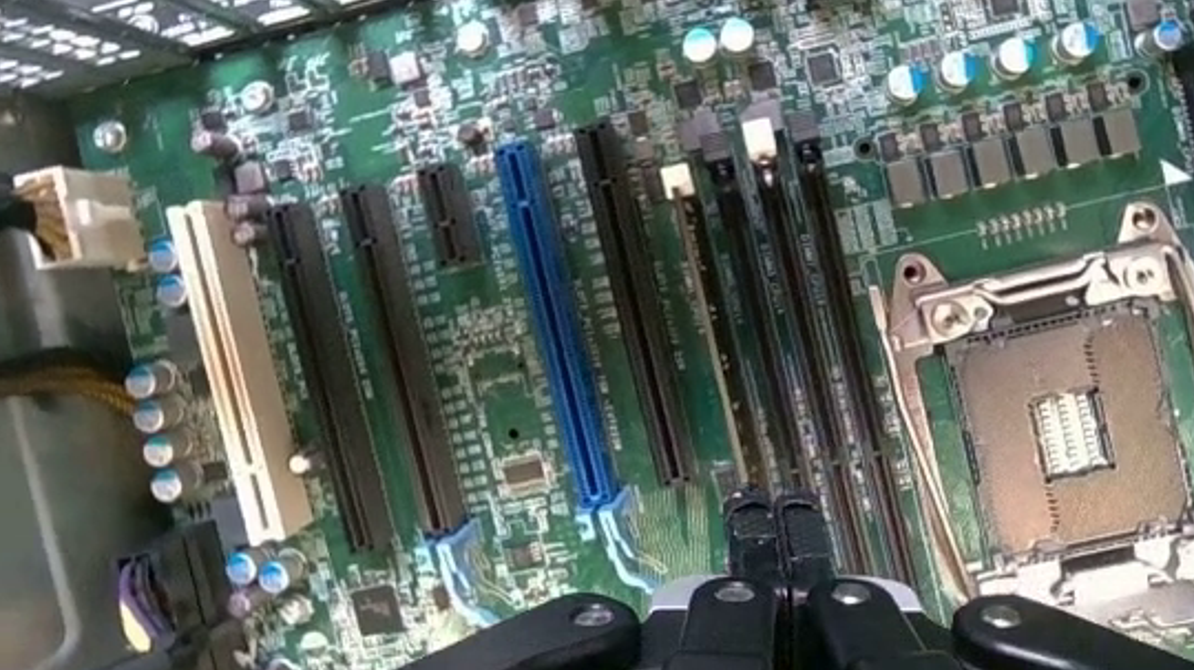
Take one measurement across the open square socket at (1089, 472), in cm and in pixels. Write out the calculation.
Actual size ~ 8.4 cm
Opposite edges: (1041, 264), (1121, 604)
Size in pixels = sqrt((1121 - 1041)**2 + (604 - 264)**2) = 349 px
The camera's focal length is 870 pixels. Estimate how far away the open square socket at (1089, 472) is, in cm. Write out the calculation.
Distance = focal length * actual size / size in pixels = 870 * 8.4 / 349 = 20.9 cm
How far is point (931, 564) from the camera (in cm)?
21.3
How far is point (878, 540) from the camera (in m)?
0.213
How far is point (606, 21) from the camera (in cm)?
21.6
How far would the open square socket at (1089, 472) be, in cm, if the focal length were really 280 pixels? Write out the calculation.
Distance = focal length * actual size / size in pixels = 280 * 8.4 / 349 = 6.7 cm
